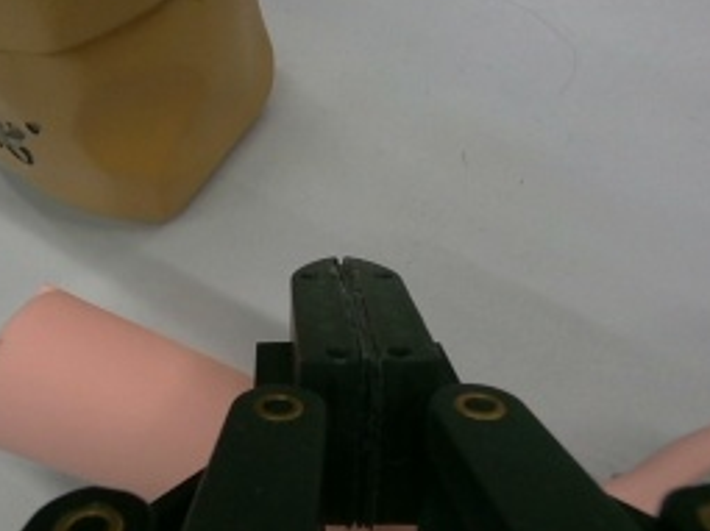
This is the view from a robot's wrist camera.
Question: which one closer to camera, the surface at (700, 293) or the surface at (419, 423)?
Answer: That's the surface at (419, 423).

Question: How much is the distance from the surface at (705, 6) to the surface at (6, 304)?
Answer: Around 20.6 cm.

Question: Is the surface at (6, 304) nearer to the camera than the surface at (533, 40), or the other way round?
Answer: The surface at (6, 304) is closer.

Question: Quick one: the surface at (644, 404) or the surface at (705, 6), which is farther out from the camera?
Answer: the surface at (705, 6)

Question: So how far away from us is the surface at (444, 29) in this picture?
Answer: It's roughly 17.8 cm from the lens.

